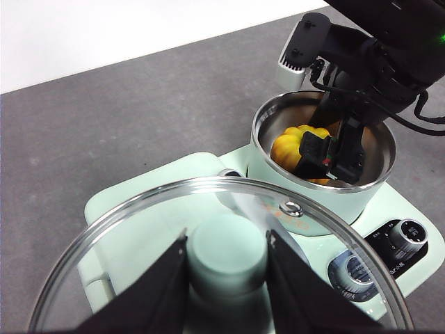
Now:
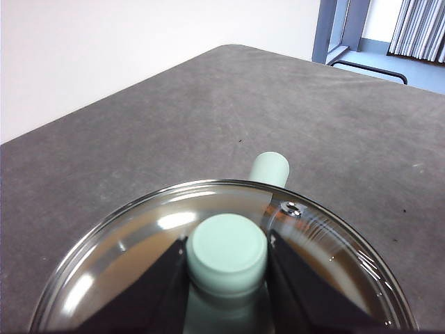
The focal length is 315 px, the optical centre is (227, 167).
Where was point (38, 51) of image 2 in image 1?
out of view
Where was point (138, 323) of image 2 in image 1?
on the gripper
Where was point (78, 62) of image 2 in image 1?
out of view
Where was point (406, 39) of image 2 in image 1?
out of view
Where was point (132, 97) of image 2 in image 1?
[272, 30]
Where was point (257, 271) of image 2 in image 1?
moved
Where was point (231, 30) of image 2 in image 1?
out of view
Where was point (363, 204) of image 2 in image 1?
[422, 145]
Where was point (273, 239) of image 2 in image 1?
on the gripper
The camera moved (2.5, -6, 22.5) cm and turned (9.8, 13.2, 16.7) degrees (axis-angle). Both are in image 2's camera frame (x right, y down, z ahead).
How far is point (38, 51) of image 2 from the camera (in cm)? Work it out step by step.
Same point in image 1: out of view, so can't triangulate
Depth: about 48.2 cm
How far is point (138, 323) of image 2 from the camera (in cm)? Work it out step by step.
Same point in image 1: it moves with the camera, so can't triangulate
Depth: about 6.9 cm
